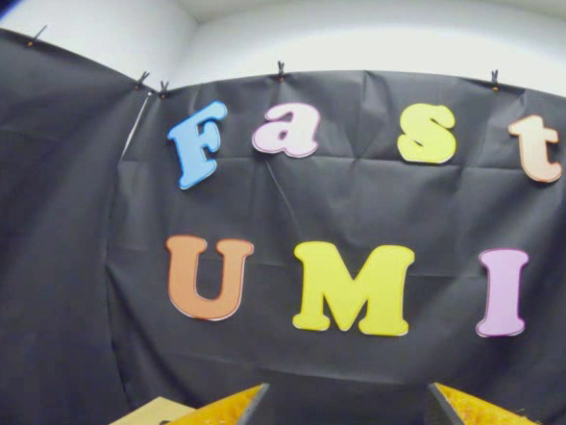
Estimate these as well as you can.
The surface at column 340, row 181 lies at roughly 94.5 centimeters from the camera.
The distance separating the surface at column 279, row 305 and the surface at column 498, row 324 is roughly 66.1 centimeters.
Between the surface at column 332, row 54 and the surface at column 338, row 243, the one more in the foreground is the surface at column 338, row 243.
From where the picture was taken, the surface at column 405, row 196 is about 87.0 centimeters away.
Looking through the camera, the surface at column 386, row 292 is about 80.8 centimeters away.
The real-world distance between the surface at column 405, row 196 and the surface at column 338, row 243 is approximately 25.6 centimeters.
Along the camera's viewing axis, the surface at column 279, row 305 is 88.6 centimeters out.
